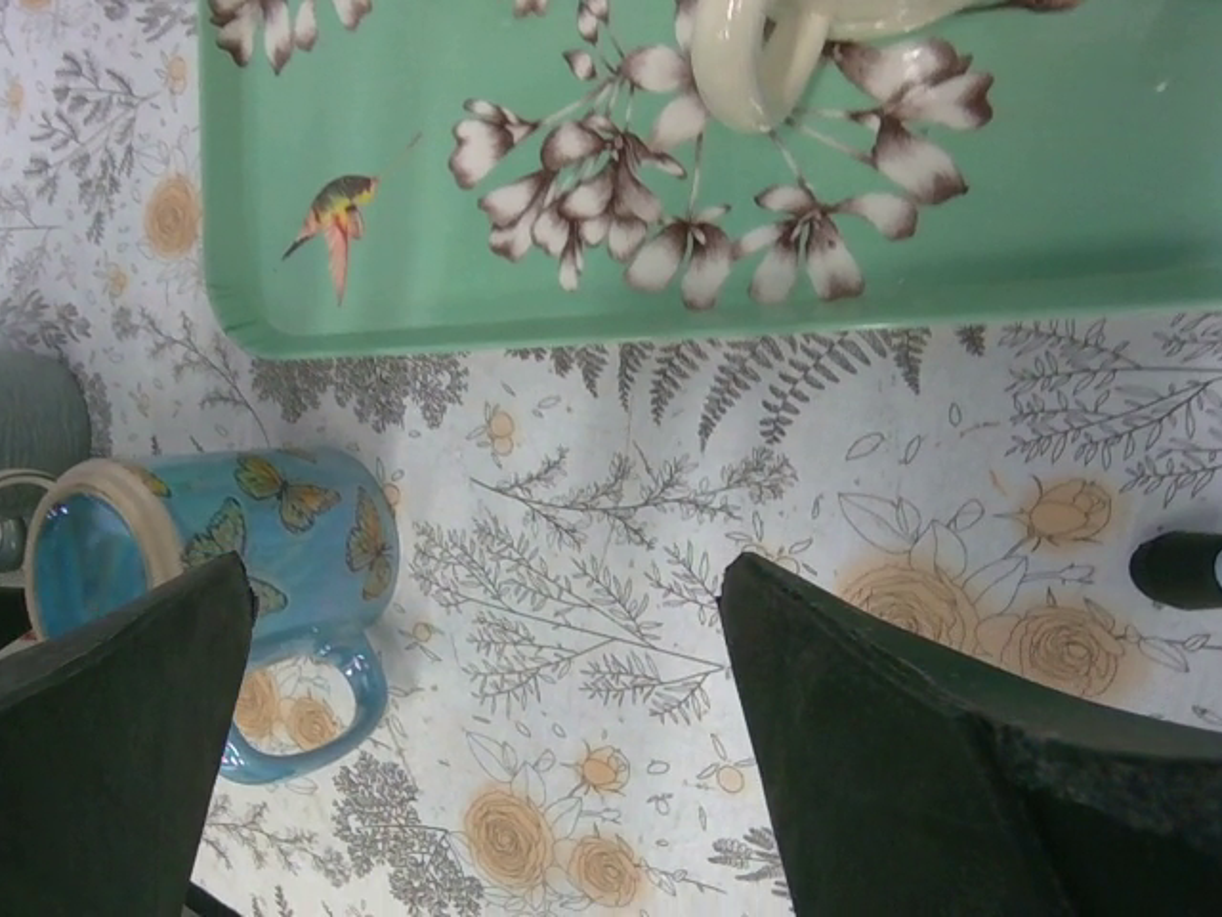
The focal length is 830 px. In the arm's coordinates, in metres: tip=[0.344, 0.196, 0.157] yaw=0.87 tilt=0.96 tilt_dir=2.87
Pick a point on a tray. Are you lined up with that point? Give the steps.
Tray: pixel (1056, 172)
Going straight down, the gripper lands at: (720, 507)
Offset right in the picture ≈ 0.094 m
Offset up in the picture ≈ 0.094 m
Picture right, in the arm's axes = (cos(yaw), sin(yaw)) = (cos(0.87), sin(0.87)) = (0.645, 0.764)
Picture up, in the arm's axes = (-sin(yaw), cos(yaw)) = (-0.764, 0.645)
Move = offset right × picture right + offset up × picture up = 0.094 × (0.645, 0.764) + 0.094 × (-0.764, 0.645) = (-0.011, 0.132) m
Target = tip + move = (0.344, 0.196) + (-0.011, 0.132) = (0.333, 0.328) m
Distance to move = √((-0.011)² + 0.132²) = 0.132 m
Lined up (within 0.02 m)? 0.132 ≥ 0.02, so no
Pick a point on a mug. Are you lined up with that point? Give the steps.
Mug: pixel (134, 520)
Going straight down, the gripper lands at: (720, 507)
Offset right in the picture ≈ -0.151 m
Offset up in the picture ≈ -0.001 m
Picture right, in the arm's axes = (cos(yaw), sin(yaw)) = (cos(0.87), sin(0.87)) = (0.645, 0.764)
Picture up, in the arm's axes = (-sin(yaw), cos(yaw)) = (-0.764, 0.645)
Move = offset right × picture right + offset up × picture up = -0.151 × (0.645, 0.764) + (-0.001) × (-0.764, 0.645) = (-0.097, -0.116) m
Target = tip + move = (0.344, 0.196) + (-0.097, -0.116) = (0.247, 0.080) m
Distance to move = √((-0.097)² + (-0.116)²) = 0.151 m
Lined up (within 0.02 m)? 0.151 ≥ 0.02, so no
